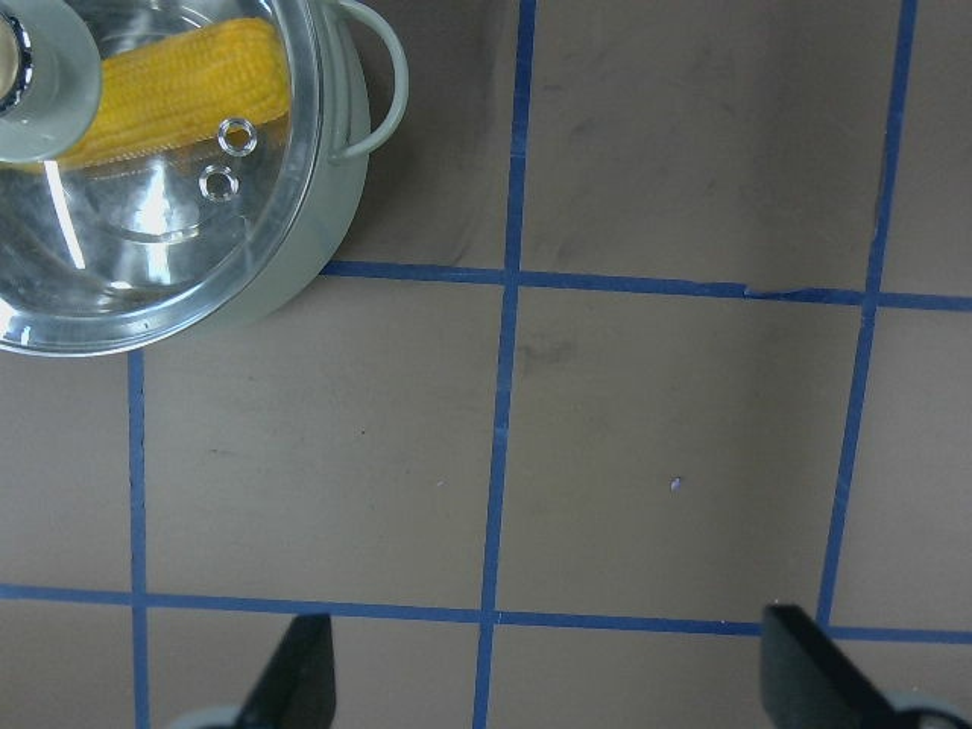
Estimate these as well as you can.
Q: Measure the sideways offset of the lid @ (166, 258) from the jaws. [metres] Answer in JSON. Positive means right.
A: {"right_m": -0.193}
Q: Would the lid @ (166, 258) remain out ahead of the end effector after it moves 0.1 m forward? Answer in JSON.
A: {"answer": true}
